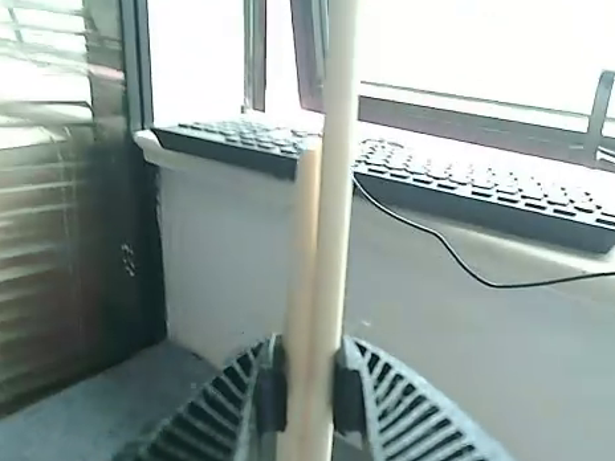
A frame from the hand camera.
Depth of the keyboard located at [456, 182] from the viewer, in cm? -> 46.6
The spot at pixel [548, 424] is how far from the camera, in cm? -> 45.5
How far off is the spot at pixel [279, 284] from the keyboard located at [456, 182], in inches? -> 9.7
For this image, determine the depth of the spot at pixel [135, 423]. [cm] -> 61.3
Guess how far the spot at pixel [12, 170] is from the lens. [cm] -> 61.3
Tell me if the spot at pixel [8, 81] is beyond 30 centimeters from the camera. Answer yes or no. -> yes
